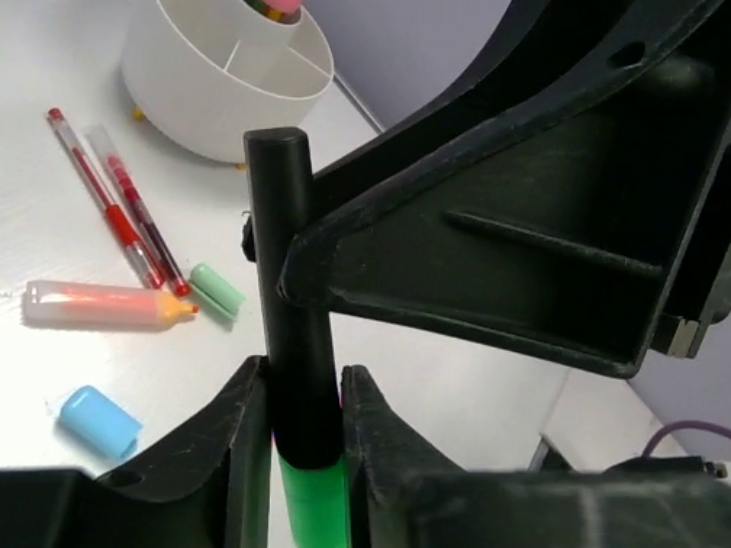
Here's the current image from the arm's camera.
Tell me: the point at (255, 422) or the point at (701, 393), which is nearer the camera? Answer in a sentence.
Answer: Comparing how far the point at (255, 422) and the point at (701, 393) are from the camera, the nearer is the point at (255, 422).
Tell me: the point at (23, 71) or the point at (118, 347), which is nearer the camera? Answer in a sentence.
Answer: Comparing how far the point at (23, 71) and the point at (118, 347) are from the camera, the nearer is the point at (118, 347).
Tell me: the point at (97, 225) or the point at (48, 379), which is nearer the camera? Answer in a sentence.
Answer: Comparing how far the point at (97, 225) and the point at (48, 379) are from the camera, the nearer is the point at (48, 379).
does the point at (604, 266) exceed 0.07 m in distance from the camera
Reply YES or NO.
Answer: YES.
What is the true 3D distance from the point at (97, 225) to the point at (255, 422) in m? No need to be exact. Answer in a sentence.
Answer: The actual distance between the point at (97, 225) and the point at (255, 422) is close to 0.32 m.
